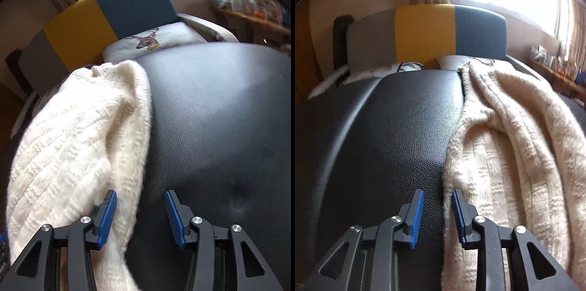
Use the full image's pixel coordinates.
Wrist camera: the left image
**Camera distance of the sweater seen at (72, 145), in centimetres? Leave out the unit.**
12

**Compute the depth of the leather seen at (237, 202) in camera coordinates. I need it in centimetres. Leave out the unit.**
10

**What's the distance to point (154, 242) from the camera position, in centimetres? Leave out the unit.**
11

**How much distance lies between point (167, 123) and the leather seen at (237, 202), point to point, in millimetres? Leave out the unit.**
123

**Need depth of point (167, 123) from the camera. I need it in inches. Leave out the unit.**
7

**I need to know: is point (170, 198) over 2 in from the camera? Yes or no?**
yes

